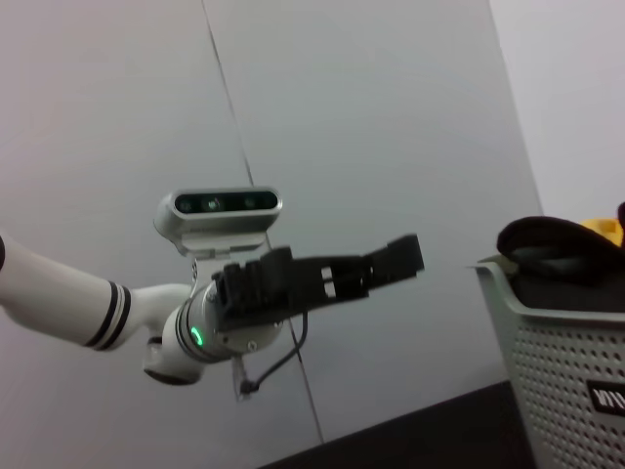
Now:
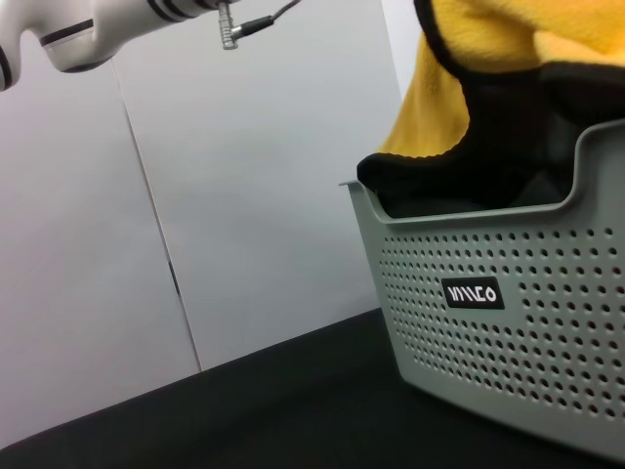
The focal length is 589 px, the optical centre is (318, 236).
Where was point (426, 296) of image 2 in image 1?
[568, 395]
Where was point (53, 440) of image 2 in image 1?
out of view
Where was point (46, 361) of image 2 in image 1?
[179, 426]
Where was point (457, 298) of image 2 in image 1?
[605, 403]
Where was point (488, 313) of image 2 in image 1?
out of view
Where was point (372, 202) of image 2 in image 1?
[504, 290]
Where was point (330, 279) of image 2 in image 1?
[454, 349]
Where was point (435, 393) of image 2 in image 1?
out of view
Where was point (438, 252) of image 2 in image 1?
[582, 351]
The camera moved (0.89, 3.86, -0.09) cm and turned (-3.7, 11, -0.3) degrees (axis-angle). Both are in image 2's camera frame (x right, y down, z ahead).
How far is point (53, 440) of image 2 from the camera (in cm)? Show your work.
In image 1: out of view, so can't triangulate
Depth ~ 63.3 cm
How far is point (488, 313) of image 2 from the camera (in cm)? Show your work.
In image 1: out of view, so can't triangulate
Depth ~ 39.7 cm
